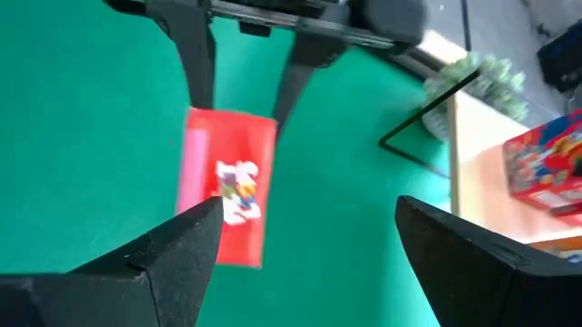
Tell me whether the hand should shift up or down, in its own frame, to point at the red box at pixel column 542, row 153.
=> Shift down.
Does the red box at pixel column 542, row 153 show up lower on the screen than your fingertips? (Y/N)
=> N.
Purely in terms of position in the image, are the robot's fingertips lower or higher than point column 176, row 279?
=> The robot's fingertips are higher in the image.
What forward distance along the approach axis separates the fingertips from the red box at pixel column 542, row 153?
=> The red box at pixel column 542, row 153 is 7.1 in ahead.
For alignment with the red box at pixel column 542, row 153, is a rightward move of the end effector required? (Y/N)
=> Y
